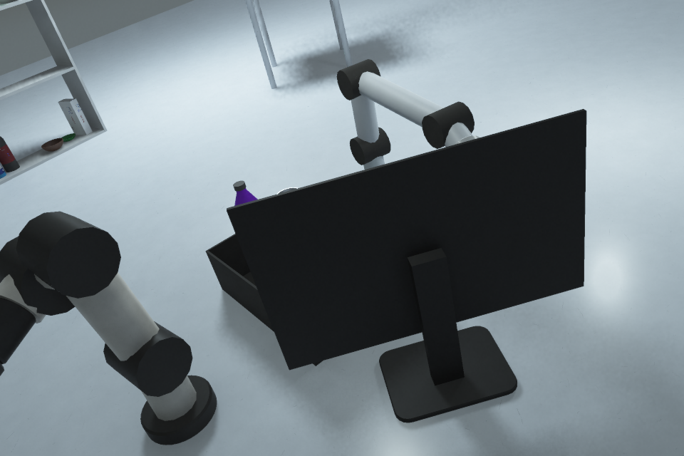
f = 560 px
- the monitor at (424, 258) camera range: 85 centimeters
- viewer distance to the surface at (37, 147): 273 centimeters
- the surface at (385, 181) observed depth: 79 centimeters
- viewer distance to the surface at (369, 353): 110 centimeters
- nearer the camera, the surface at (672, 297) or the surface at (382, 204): the surface at (382, 204)
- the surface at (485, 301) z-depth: 94 centimeters
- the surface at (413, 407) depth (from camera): 96 centimeters
